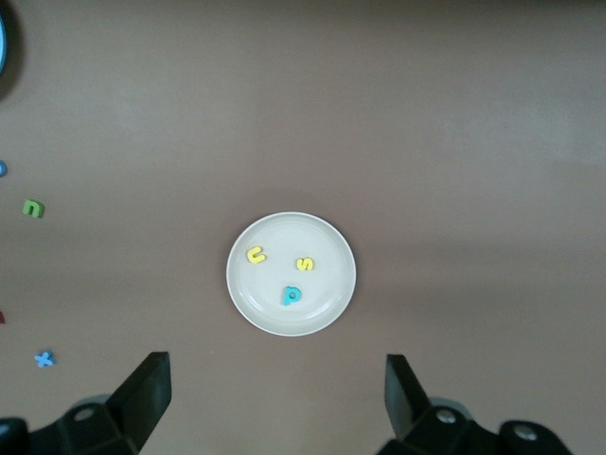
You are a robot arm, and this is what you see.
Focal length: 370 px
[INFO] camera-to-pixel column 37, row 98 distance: 54.2 cm.
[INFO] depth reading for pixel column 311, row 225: 56.0 cm.
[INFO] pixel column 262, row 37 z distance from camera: 52.8 cm.
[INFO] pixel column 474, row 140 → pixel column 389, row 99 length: 14.5 cm.
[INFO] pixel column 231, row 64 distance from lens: 53.4 cm.
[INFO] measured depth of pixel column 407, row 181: 56.2 cm.
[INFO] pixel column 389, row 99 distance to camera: 54.2 cm.
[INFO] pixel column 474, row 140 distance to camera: 55.2 cm.
